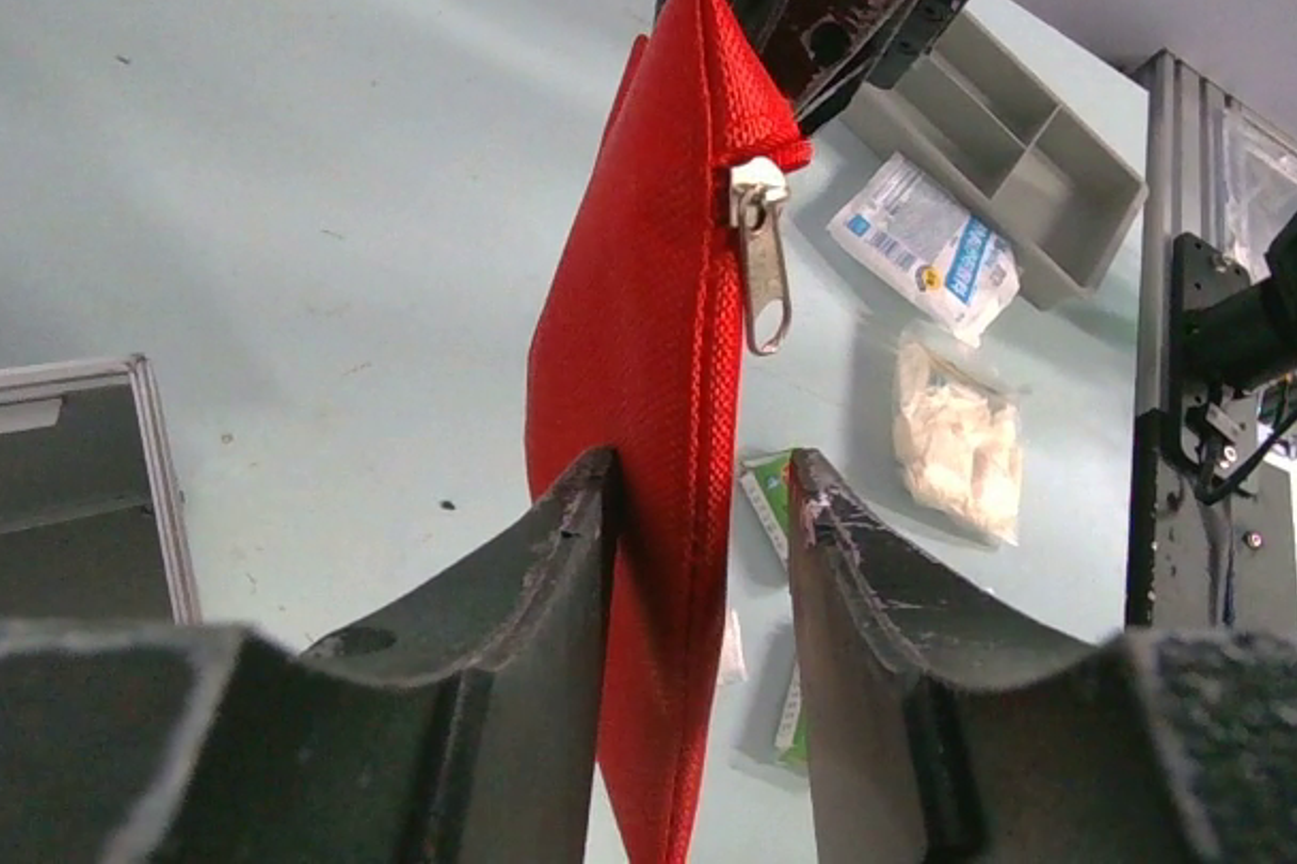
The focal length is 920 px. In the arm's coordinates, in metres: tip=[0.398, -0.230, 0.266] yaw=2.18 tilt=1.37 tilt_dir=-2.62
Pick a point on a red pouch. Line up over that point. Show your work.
Red pouch: pixel (636, 340)
Going straight down, the gripper lands at: (461, 684)
Error right in the picture ≈ -0.016 m, after correcting for the viewing angle (in raw pixels, the point is right of the landing spot)
Error up in the picture ≈ 0.014 m
Picture right, in the arm's axes = (cos(yaw), sin(yaw)) = (cos(2.18), sin(2.18)) = (-0.572, 0.820)
Picture up, in the arm's axes = (-sin(yaw), cos(yaw)) = (-0.820, -0.572)
Move = error right × picture right + error up × picture up = -0.016 × (-0.572, 0.820) + 0.014 × (-0.820, -0.572) = (-0.002, -0.021) m
Target = tip + move = (0.398, -0.230) + (-0.002, -0.021) = (0.396, -0.251) m
Distance to move = √((-0.002)² + (-0.021)²) = 0.021 m
Lined up before the move (within 0.02 m)? 0.021 ≥ 0.02, so no
